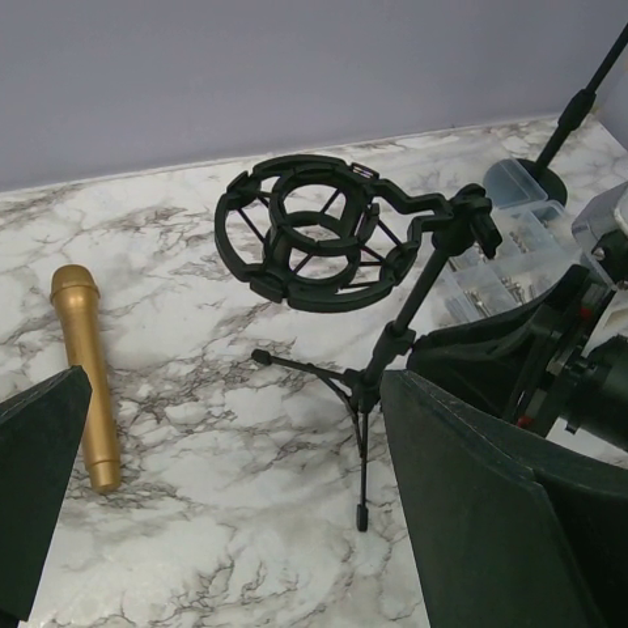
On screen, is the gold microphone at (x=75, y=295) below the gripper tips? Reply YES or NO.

NO

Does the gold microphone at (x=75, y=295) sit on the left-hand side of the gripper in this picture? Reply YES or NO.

YES

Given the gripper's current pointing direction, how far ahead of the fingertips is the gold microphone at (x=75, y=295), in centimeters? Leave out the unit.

26.8

